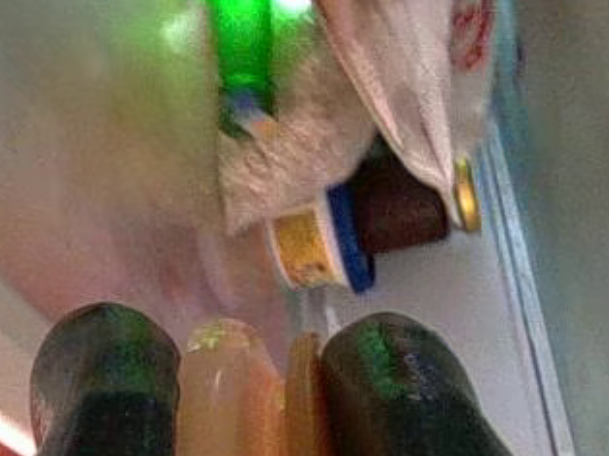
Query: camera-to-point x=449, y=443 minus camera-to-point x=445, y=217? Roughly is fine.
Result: Around -48 centimeters, I think.
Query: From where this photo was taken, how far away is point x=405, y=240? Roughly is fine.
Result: Close to 53 centimeters.
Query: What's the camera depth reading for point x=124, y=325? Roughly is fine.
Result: The camera is 9 centimeters from point x=124, y=325.
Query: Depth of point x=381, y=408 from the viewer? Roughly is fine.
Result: Estimated at 8 centimeters.
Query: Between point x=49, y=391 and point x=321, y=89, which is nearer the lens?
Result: Point x=49, y=391 is closest.
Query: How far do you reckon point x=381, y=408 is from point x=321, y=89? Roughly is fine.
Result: My estimate is 33 centimeters.
